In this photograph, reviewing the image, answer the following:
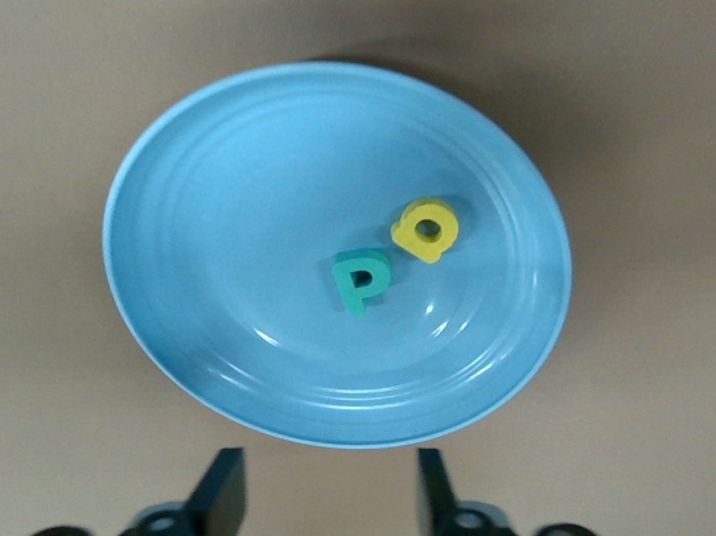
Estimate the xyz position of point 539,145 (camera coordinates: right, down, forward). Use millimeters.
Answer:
(72, -48, 202)

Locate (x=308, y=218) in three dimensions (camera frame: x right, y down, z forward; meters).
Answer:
(-0.021, -0.021, 0.219)

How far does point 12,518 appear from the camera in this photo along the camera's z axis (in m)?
0.383

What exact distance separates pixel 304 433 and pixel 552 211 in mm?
172

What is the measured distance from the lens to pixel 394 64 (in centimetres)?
19.0

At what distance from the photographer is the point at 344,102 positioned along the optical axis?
0.187 metres

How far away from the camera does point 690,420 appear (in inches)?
10.93

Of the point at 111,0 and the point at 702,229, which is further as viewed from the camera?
the point at 702,229

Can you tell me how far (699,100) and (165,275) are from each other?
0.751ft

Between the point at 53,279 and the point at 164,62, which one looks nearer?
the point at 164,62

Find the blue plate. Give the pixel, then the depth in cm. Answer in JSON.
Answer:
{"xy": [227, 250], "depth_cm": 23.1}

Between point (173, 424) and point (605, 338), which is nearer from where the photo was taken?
point (605, 338)

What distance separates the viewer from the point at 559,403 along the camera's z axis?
27.8cm

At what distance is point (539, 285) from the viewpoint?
212 mm

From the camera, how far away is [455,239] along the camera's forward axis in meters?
0.215

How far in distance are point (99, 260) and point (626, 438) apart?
0.301m

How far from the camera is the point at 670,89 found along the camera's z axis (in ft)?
0.615

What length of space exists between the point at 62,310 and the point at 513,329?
22.8 cm
